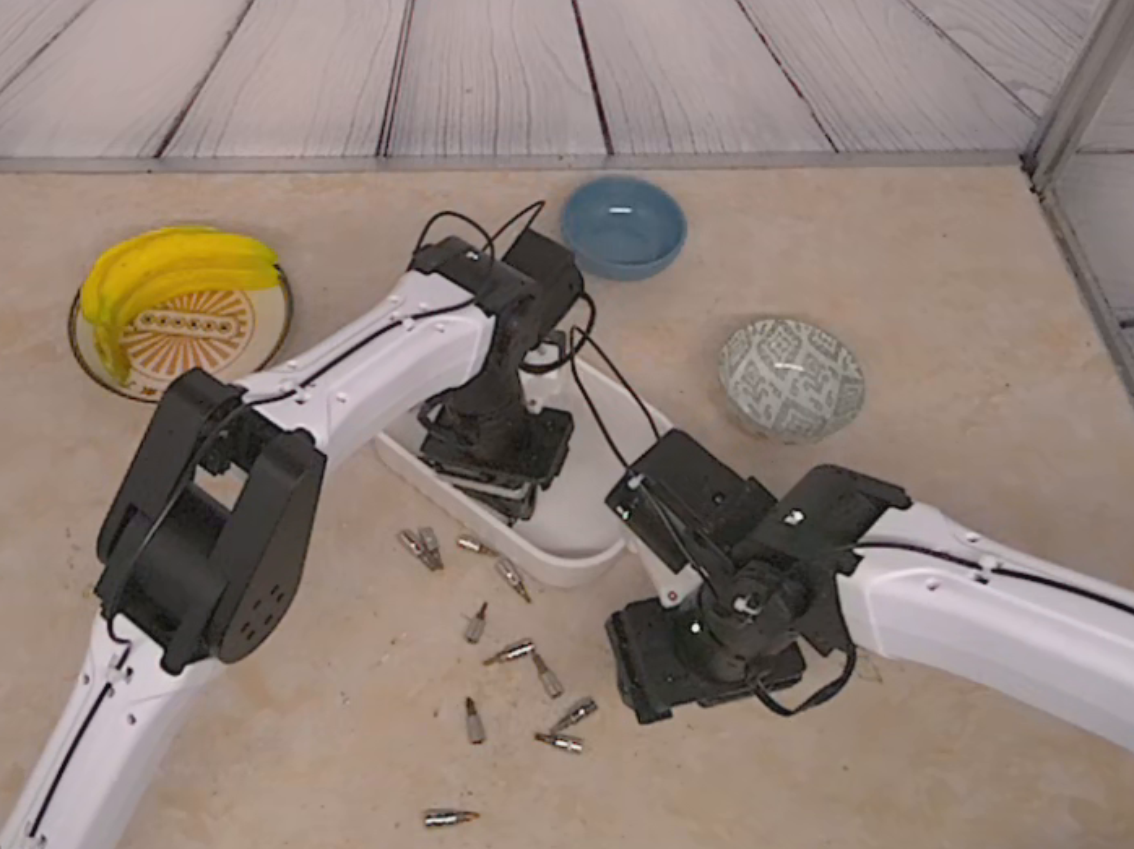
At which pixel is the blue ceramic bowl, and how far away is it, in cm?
(619, 226), 116.2 cm
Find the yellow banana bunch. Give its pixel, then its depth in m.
(132, 273), 1.075 m
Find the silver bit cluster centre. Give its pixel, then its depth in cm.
(507, 573), 93.9 cm
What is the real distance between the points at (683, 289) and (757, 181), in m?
0.167
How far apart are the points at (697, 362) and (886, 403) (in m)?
0.159
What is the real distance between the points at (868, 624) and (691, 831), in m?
0.336
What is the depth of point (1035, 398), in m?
1.054
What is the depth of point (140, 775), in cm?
65.3
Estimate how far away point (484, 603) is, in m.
0.929
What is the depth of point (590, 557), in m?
0.889
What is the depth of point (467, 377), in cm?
74.9
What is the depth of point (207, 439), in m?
0.651
